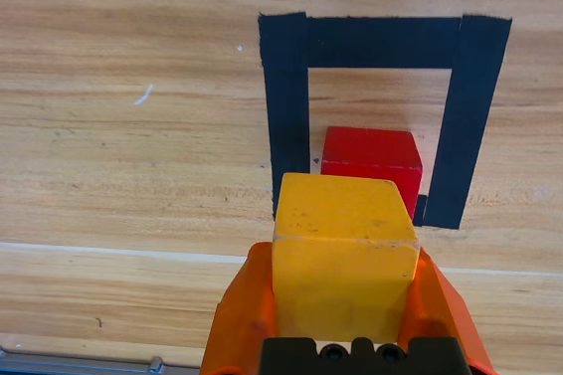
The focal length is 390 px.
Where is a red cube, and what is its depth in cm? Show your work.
Pixel: (372, 161)
Opposite edges: (322, 157), (421, 177)
Span in the image = √((421 − 322)² + (177 − 157)²) = 101 px
Actual span ≈ 4.0 cm
Depth = focal length × actual span ÷ span in the image = 390 × 4.0 ÷ 101 = 15.4 cm
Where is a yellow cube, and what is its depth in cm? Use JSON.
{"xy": [345, 257], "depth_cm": 11.6}
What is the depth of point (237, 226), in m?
0.22
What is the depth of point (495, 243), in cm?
21.5
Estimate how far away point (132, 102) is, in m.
0.19
